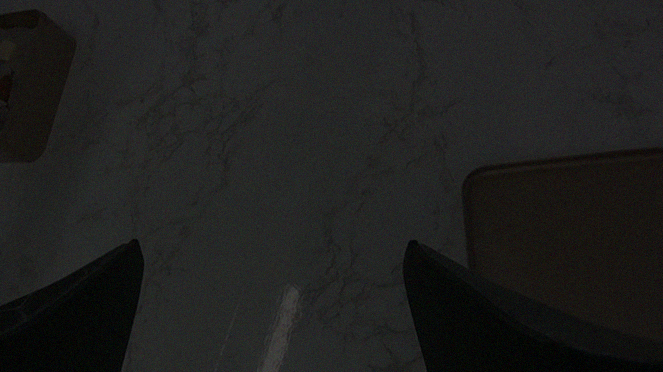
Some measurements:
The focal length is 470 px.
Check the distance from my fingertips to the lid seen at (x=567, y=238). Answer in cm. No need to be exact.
30 centimeters

